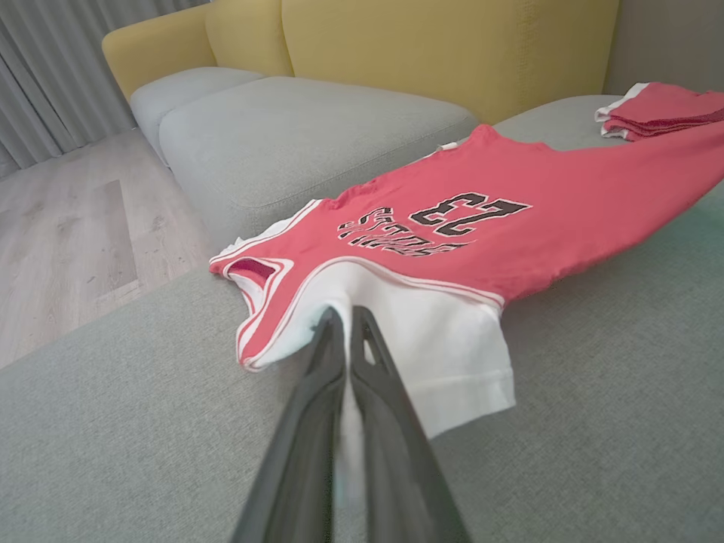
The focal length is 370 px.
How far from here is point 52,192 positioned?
6.735 feet

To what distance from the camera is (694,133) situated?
291mm

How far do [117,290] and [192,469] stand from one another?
3.625ft

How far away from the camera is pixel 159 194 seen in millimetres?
1667

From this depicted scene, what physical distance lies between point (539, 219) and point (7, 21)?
3689 mm

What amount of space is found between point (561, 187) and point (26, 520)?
1.553 feet

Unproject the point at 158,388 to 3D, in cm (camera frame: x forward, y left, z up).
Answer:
(27.3, 15.8, -9.1)

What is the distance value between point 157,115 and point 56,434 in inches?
62.24

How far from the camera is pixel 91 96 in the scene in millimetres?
2777

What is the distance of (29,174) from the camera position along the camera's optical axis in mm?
2512

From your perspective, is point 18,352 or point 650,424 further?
point 18,352

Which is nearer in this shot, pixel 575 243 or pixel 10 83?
pixel 575 243

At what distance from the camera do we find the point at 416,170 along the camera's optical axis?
49.1 cm

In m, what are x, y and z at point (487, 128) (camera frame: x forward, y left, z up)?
(0.524, -0.173, 0.198)

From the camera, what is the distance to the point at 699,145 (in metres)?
0.285

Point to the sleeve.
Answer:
(437,338)

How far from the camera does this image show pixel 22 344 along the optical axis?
3.163ft

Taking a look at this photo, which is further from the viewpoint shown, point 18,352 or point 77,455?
point 18,352
